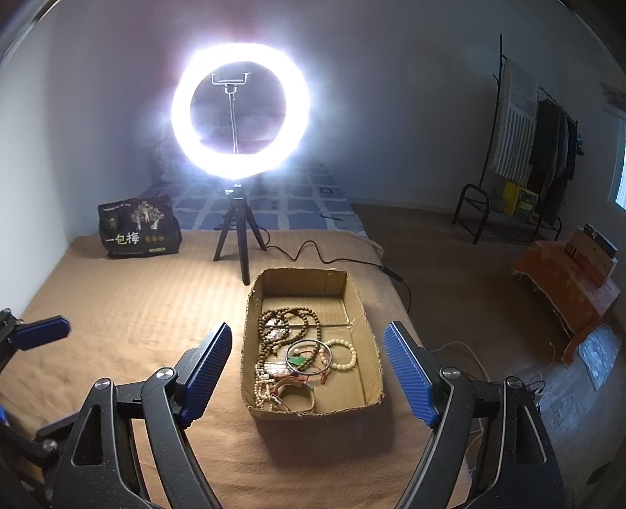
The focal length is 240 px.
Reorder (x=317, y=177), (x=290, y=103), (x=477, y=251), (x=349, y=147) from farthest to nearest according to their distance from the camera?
(x=349, y=147)
(x=477, y=251)
(x=317, y=177)
(x=290, y=103)

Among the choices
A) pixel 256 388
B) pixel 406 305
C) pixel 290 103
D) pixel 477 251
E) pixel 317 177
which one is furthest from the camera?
pixel 477 251

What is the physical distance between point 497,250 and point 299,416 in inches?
74.79

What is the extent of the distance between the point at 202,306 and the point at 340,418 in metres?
0.32

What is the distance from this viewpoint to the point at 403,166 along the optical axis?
1690 mm

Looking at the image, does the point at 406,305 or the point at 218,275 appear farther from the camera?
the point at 406,305

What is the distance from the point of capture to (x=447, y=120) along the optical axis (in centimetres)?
144.0

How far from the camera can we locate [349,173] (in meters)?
1.73

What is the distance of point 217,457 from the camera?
0.21 metres

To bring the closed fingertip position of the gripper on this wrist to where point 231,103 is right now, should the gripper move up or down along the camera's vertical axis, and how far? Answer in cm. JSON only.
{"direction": "up", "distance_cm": 30.8}

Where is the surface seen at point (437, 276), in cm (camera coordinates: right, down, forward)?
(67.6, 8.4, 112.9)

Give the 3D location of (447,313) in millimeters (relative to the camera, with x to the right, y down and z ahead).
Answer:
(608, 231, 910)

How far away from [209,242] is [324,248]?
1.025 feet

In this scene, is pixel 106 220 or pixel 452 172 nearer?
pixel 106 220

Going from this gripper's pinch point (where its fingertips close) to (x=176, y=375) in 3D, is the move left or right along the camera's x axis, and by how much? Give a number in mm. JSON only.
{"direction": "left", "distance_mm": 49}

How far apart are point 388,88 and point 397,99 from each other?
10.9 centimetres

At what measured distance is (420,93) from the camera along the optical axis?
4.402ft

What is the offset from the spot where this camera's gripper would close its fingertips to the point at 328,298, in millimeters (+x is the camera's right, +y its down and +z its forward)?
(38, 37, 335)

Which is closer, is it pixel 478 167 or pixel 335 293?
pixel 335 293

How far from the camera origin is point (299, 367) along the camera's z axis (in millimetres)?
328

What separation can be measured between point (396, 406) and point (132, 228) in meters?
0.69

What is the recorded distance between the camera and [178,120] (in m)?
0.35

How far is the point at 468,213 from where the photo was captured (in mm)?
1793

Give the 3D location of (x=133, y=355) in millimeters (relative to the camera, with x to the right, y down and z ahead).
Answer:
(-299, 163, 309)

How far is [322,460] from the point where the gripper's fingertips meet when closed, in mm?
235

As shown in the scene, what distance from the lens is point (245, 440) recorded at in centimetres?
23.9

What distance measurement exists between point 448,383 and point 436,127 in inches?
79.85
